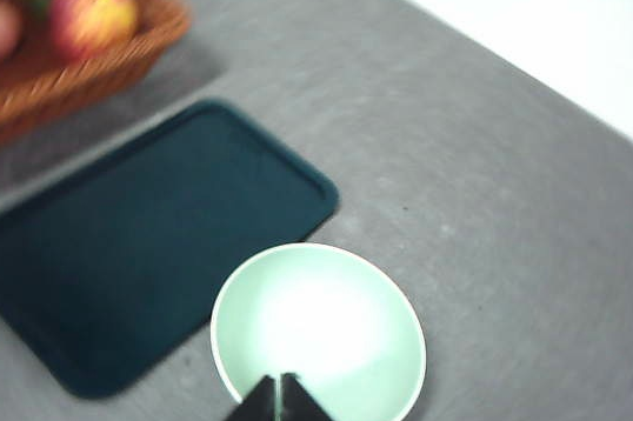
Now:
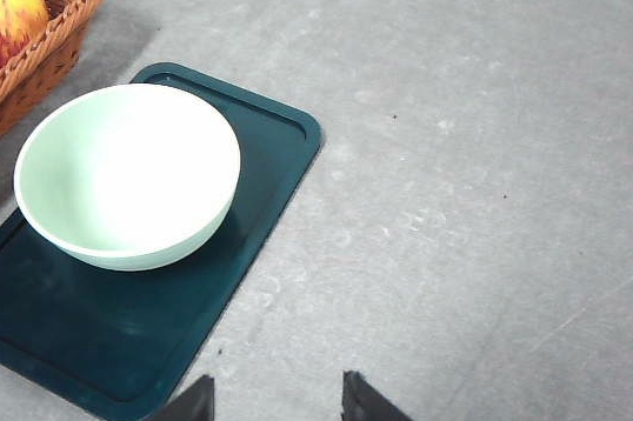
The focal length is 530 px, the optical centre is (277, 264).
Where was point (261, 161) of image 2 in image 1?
[277, 208]
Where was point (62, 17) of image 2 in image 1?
[148, 36]
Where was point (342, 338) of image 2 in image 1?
hidden
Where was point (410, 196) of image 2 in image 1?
[396, 280]
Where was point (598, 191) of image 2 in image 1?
[563, 329]
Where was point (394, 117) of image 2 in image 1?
[405, 208]
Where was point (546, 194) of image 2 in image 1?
[517, 317]
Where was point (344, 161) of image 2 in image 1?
[350, 232]
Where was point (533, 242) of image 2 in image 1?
[492, 355]
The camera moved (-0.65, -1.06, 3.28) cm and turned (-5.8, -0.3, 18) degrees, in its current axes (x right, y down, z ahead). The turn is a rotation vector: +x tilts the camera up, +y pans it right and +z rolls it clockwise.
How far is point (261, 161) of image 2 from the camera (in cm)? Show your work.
Same point in image 1: (277, 208)
Lens distortion: small
Without the rotation = (277, 208) rotated by (5.8, 0.3, -18) degrees = (254, 156)
Shift in x = 254 - 261 = -7 px, too small to triangulate
Estimated depth: about 40.2 cm
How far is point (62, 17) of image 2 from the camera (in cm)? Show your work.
Same point in image 1: (148, 36)
Lens distortion: small
Without the rotation = (148, 36) rotated by (5.8, 0.3, -18) degrees = (69, 25)
Shift in y = 25 - 17 = 8 px, too small to triangulate
Estimated depth: about 38.5 cm
